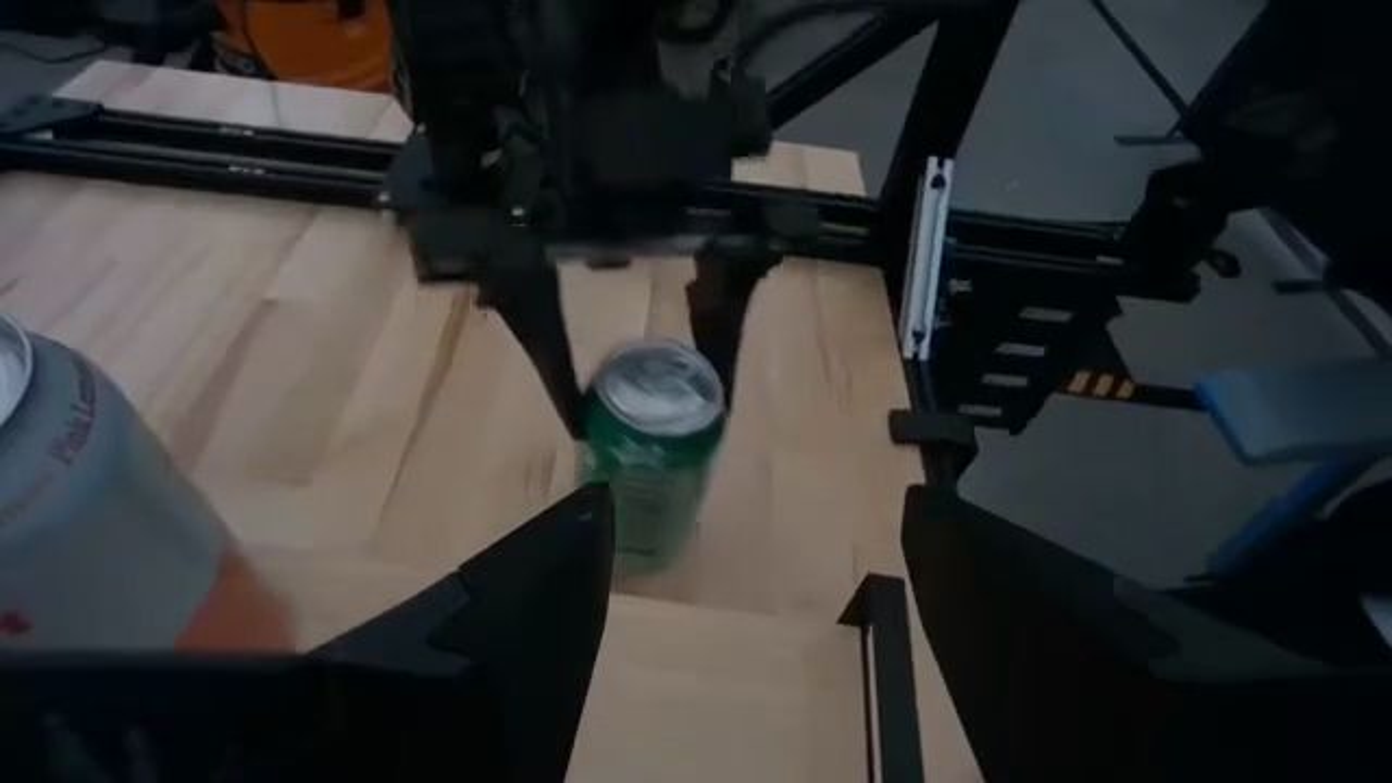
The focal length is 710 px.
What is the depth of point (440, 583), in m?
0.072
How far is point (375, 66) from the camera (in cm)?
184.7
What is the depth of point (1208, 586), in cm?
80.4
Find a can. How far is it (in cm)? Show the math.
Location: (653, 449)
Edges: (581, 449), (710, 464)
Size in pixels = √((710 - 581)² + (464 - 449)²) = 130 px
Physical size ≈ 5.5 cm
Distance = focal length · physical size / size in pixels = 710 · 5.5 / 130 = 30.0 cm
